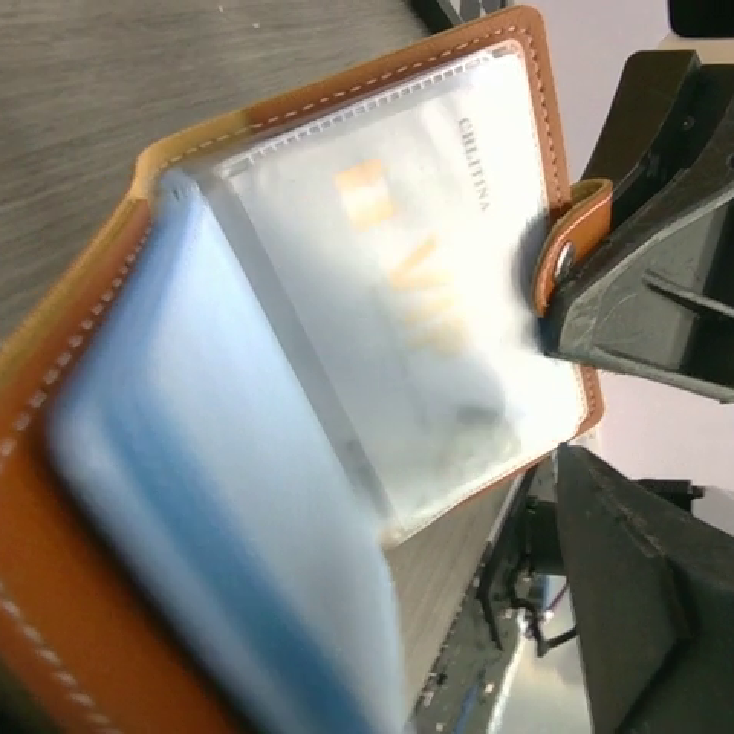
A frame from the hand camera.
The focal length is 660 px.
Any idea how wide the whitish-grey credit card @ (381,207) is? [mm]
Measured across, the whitish-grey credit card @ (381,207) comes to 57 millimetres.

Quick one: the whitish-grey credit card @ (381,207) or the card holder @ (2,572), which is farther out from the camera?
Comparing how far the card holder @ (2,572) and the whitish-grey credit card @ (381,207) are from the camera, the farther is the whitish-grey credit card.

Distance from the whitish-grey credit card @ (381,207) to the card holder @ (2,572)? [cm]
The actual distance between the card holder @ (2,572) and the whitish-grey credit card @ (381,207) is close to 8.5 centimetres.

